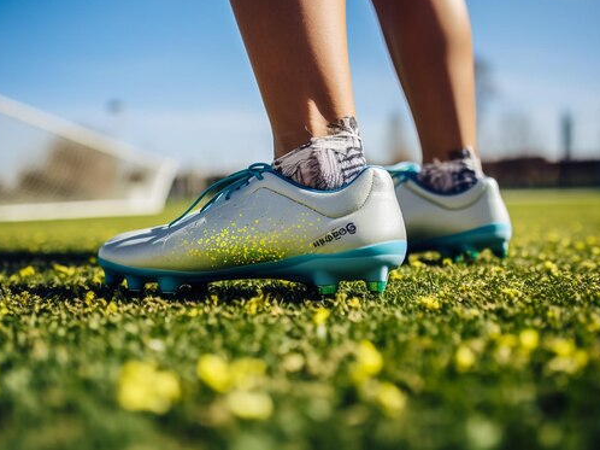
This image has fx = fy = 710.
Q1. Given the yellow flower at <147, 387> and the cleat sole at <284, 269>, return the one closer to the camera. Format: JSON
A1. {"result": "yellow flower"}

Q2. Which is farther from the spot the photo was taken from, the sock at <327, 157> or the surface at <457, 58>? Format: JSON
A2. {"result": "surface at <457, 58>"}

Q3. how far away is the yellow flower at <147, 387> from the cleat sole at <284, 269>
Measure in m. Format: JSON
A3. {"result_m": 0.259}

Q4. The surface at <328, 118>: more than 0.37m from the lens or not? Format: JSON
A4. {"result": true}

